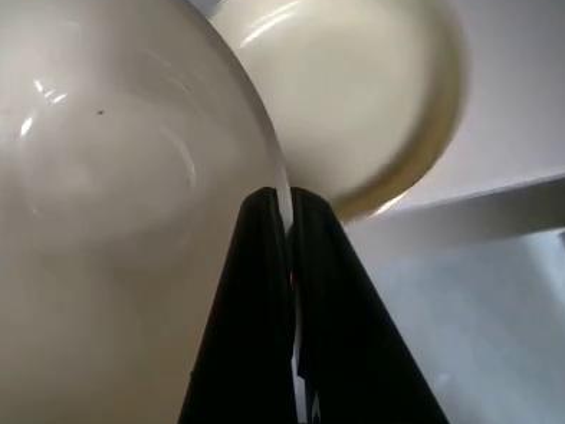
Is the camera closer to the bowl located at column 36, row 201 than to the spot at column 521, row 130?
Yes.
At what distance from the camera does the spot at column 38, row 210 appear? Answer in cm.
The spot at column 38, row 210 is at a depth of 19 centimeters.
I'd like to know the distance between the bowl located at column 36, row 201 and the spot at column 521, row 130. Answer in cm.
The actual distance between the bowl located at column 36, row 201 and the spot at column 521, row 130 is close to 22 centimeters.
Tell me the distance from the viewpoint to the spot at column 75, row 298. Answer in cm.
Relative to the camera, the spot at column 75, row 298 sits at a depth of 19 centimeters.
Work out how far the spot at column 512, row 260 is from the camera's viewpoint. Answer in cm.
The estimated depth of the spot at column 512, row 260 from the camera is 63 centimeters.
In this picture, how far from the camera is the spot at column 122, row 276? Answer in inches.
The distance between the lens and the spot at column 122, row 276 is 8 inches.
